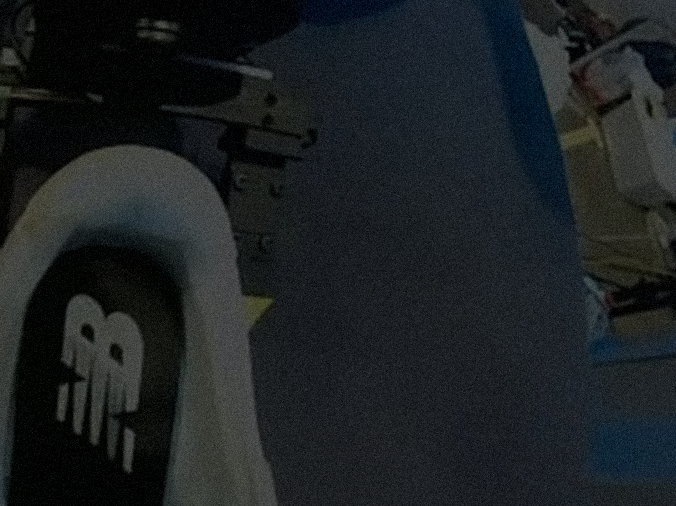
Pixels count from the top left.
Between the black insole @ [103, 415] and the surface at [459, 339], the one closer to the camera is the black insole @ [103, 415].
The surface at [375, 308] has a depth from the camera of 291 millimetres.
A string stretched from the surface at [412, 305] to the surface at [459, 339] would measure 39 millimetres.
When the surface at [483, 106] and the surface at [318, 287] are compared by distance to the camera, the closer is the surface at [318, 287].
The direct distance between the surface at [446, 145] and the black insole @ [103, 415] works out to 274 millimetres.
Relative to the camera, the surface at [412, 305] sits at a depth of 305 millimetres.
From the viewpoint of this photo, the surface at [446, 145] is 359 millimetres away.
